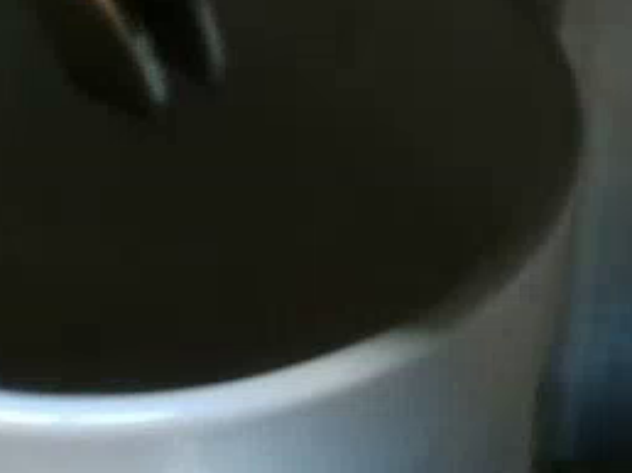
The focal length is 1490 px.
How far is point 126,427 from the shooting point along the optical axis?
4.08 inches

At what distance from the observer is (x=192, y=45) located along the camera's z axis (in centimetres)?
12.6

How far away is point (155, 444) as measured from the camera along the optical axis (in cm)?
10.5

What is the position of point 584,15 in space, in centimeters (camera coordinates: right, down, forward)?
(3.0, -2.5, 17.4)

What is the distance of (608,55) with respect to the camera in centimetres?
17.6

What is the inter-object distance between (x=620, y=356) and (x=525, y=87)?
0.077 meters

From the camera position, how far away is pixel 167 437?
0.343 ft

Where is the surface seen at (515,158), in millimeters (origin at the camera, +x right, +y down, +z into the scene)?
(17, -7, 133)

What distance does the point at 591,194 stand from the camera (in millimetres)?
188

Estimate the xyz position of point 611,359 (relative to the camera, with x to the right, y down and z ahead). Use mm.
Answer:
(39, 16, 205)

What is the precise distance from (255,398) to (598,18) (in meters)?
0.084

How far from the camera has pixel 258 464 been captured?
10.8 cm

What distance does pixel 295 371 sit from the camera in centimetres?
10.9

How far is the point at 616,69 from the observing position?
0.580 ft
